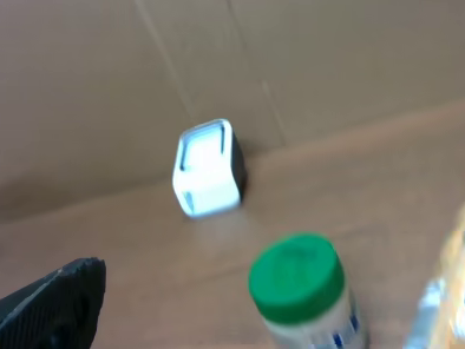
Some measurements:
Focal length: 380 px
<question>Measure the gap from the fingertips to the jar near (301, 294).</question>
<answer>156 millimeters</answer>
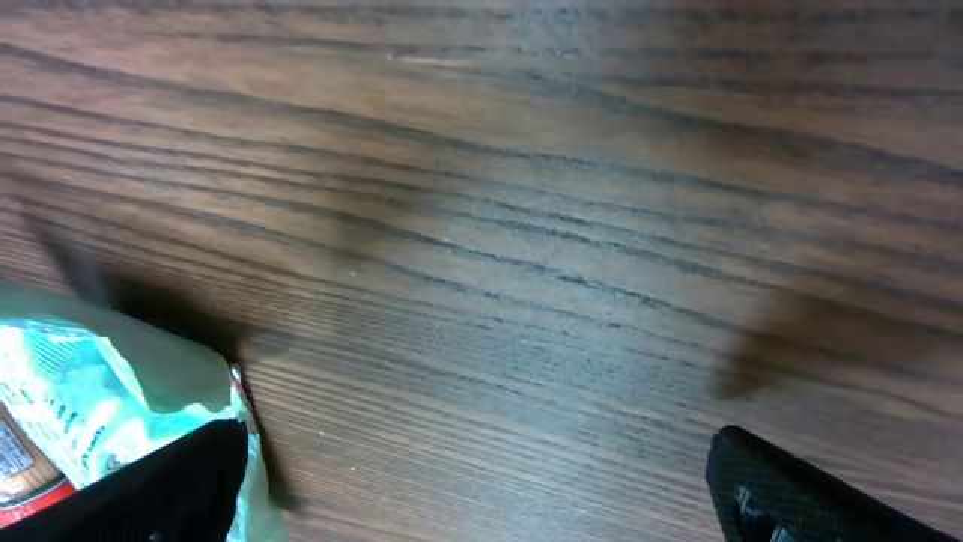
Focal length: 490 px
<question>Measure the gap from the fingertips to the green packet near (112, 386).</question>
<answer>90 millimeters</answer>
